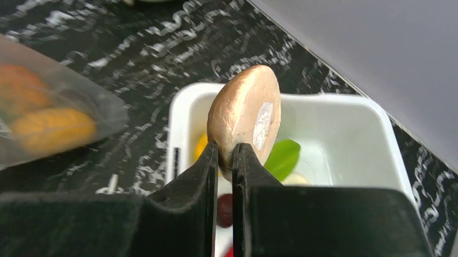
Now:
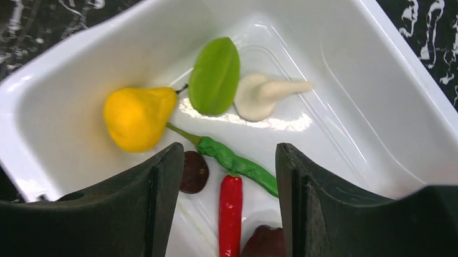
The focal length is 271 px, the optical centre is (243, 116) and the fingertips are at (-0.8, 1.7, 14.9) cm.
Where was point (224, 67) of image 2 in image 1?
[288, 159]
